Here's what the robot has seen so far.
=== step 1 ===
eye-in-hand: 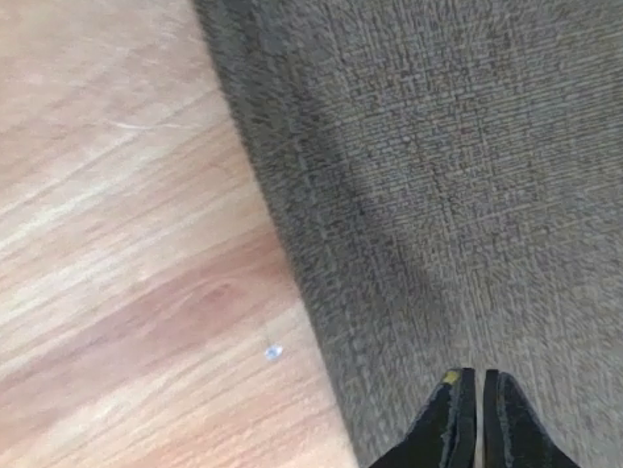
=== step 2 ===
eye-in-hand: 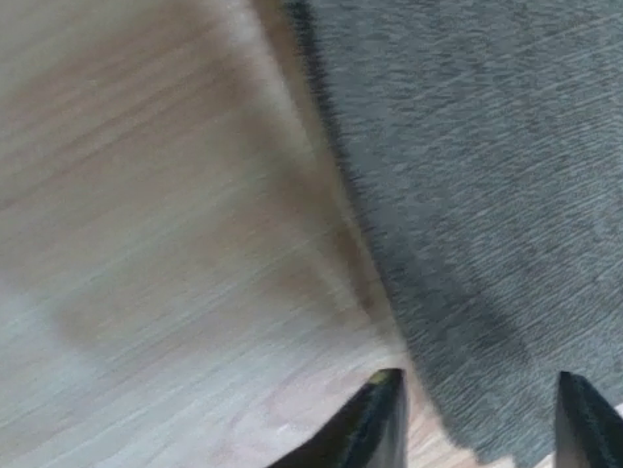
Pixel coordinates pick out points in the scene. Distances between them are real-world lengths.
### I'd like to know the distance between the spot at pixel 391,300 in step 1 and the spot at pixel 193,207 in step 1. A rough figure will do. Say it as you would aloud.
four centimetres

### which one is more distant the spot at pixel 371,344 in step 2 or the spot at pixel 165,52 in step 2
the spot at pixel 371,344 in step 2

